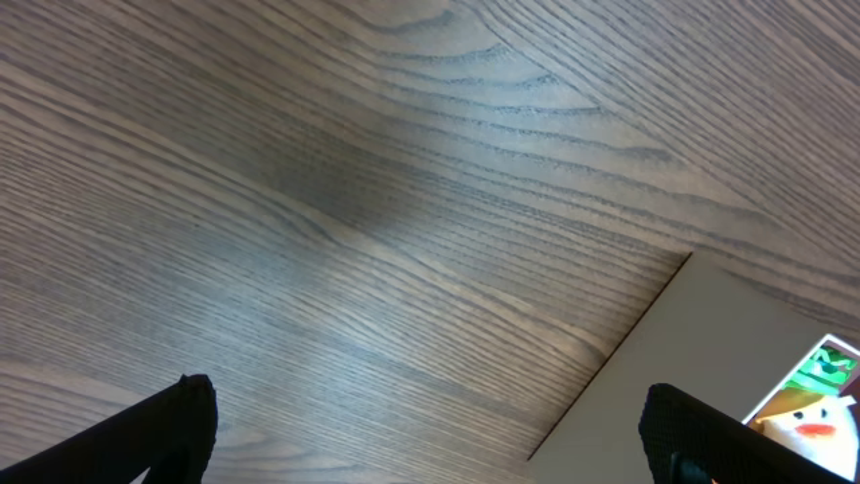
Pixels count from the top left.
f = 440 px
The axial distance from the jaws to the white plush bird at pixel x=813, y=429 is 12.6 cm.
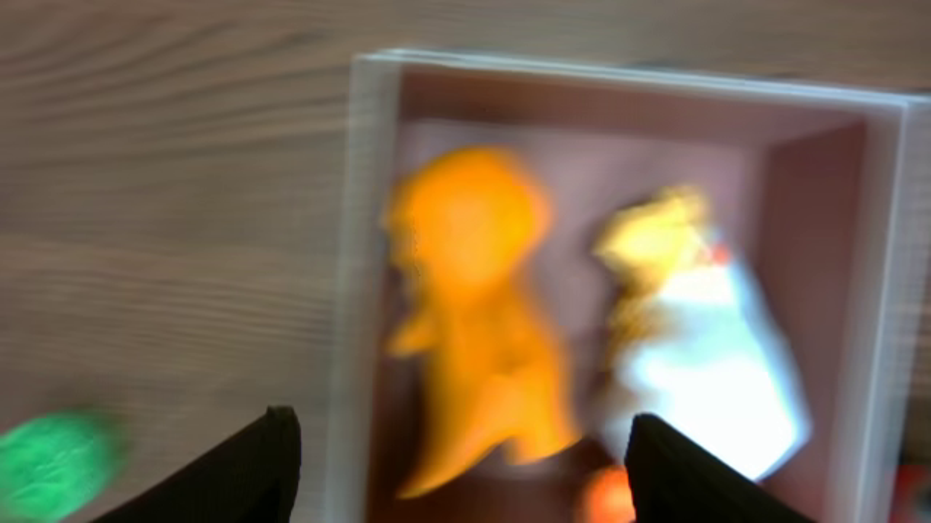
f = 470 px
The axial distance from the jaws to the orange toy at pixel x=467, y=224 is 10.5 cm.
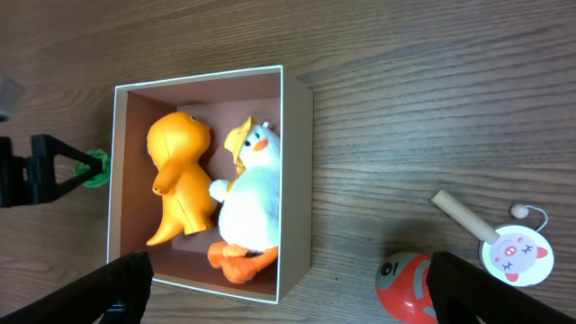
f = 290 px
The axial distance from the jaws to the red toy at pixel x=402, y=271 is 10.3 cm.
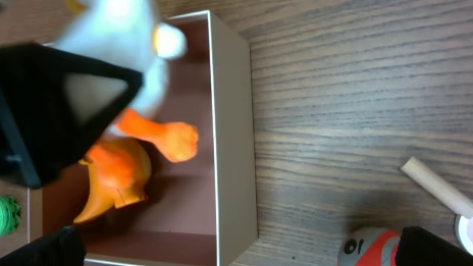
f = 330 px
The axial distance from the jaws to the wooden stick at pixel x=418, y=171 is 14.5 cm.
